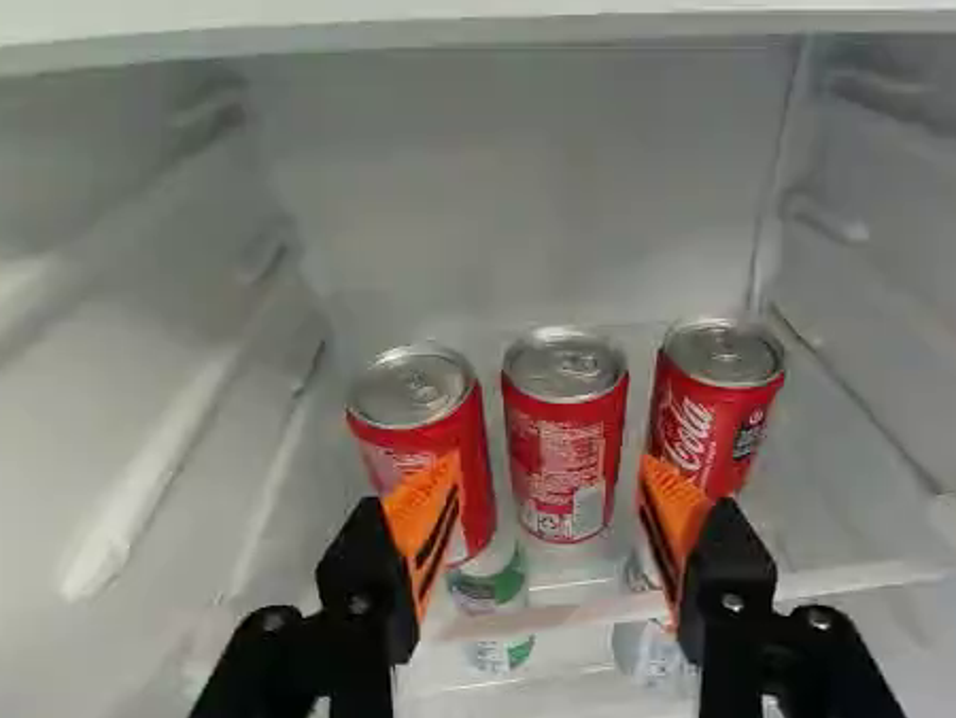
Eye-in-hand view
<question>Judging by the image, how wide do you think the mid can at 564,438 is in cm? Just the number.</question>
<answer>5.3</answer>
